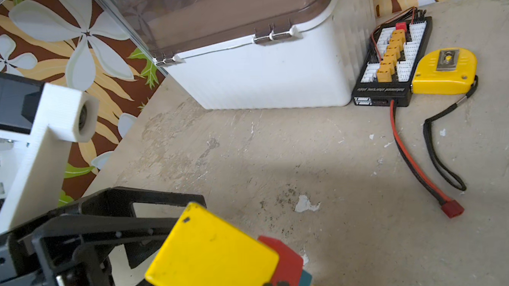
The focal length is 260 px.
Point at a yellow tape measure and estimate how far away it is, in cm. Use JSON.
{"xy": [445, 72], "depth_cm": 28.3}
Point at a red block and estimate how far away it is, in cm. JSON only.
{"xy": [288, 271], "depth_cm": 11.6}
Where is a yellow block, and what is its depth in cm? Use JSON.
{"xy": [211, 267], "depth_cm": 9.5}
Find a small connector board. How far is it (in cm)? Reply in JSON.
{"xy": [386, 73], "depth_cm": 32.1}
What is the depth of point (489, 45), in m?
0.302
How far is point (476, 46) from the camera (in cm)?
30.8
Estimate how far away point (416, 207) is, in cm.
24.4
